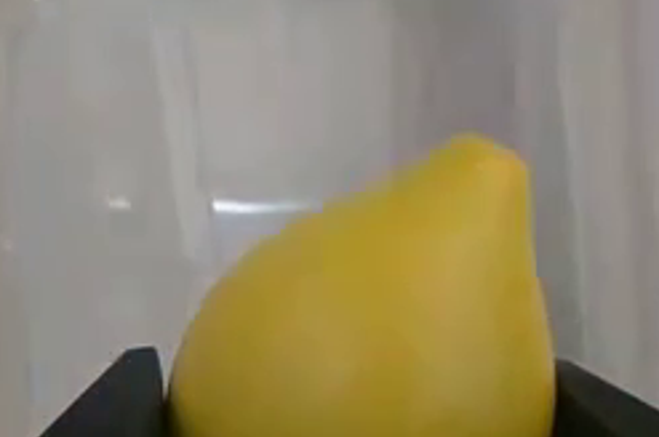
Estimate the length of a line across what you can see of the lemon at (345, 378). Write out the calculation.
Actual size ≈ 4.1 cm
Endpoints: (172, 378), (553, 378)
Apparent size = 553 - 172 = 381 px
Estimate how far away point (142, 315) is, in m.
0.194
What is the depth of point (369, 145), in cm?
18.4
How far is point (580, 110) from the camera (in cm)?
17.6
